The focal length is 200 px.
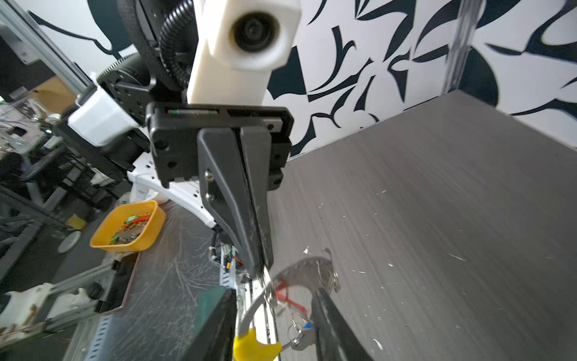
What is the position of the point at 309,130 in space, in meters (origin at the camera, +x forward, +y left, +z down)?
(0.738, -0.124, -0.177)

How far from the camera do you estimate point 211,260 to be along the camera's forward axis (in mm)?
558

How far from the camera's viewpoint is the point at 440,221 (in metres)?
0.429

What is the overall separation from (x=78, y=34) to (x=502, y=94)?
1.087 m

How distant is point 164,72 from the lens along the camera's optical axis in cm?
16.8

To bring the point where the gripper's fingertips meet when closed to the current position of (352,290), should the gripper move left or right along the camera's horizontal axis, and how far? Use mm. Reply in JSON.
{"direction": "right", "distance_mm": 157}

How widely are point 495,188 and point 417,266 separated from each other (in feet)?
0.798

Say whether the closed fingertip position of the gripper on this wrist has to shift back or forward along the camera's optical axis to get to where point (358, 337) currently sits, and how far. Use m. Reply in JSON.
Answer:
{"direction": "back", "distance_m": 0.032}

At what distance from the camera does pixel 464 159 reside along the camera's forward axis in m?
0.497

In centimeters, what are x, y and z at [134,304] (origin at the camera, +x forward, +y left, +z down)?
(55.4, 38.5, 31.3)

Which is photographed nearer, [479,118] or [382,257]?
[382,257]

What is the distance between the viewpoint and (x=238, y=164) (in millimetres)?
117

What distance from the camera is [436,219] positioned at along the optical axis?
43.4cm

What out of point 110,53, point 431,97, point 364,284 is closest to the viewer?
point 364,284

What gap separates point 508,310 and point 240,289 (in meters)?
0.480

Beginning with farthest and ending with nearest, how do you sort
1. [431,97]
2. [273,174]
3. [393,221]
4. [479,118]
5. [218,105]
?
[431,97] → [479,118] → [393,221] → [273,174] → [218,105]

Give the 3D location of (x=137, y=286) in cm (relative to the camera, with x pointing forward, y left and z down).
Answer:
(58.6, 39.8, 28.3)

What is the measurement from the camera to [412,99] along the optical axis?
0.719 meters

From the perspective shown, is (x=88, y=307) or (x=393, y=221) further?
(x=88, y=307)

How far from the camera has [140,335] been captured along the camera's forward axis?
0.493m

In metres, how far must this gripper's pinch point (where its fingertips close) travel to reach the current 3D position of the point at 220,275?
0.482

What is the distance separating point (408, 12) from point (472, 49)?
0.233 m

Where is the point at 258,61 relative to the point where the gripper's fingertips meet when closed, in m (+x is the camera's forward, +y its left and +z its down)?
(0.004, 0.007, -0.106)

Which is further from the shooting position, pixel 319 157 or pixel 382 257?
pixel 319 157

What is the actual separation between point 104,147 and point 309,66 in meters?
0.535

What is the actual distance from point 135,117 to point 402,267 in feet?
1.654

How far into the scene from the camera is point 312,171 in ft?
2.104
